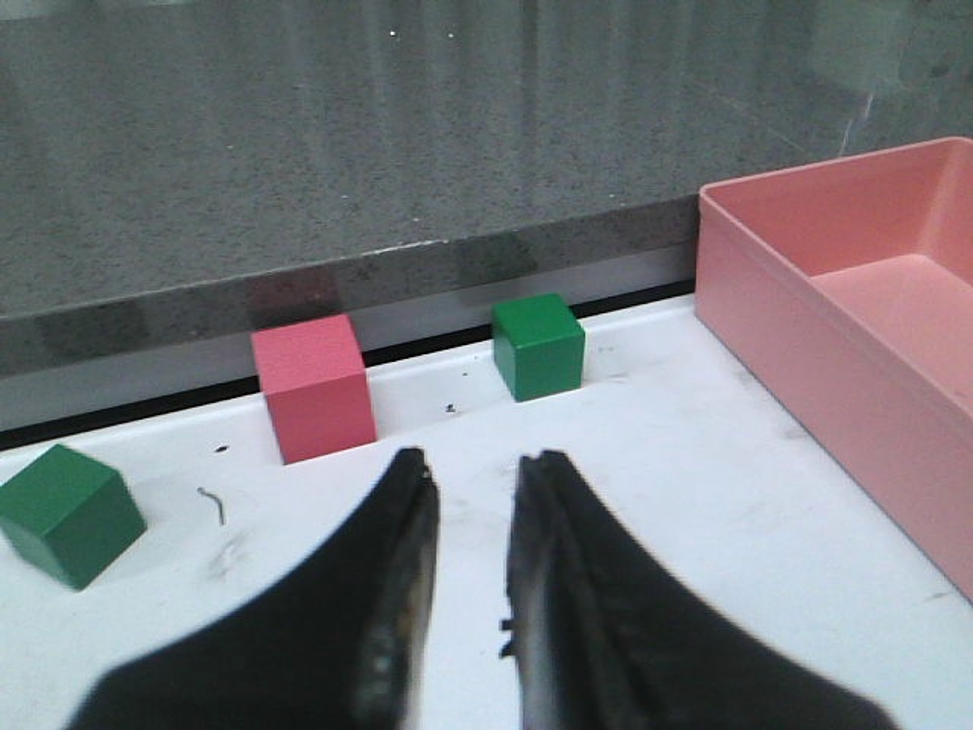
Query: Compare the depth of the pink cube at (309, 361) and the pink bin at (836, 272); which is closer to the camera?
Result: Going with the pink cube.
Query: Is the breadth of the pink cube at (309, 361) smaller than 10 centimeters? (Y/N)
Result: Y
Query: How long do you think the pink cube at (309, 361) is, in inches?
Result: I'd guess 3.2 inches.
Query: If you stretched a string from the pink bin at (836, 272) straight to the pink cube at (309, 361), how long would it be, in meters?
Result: That's roughly 0.432 meters.
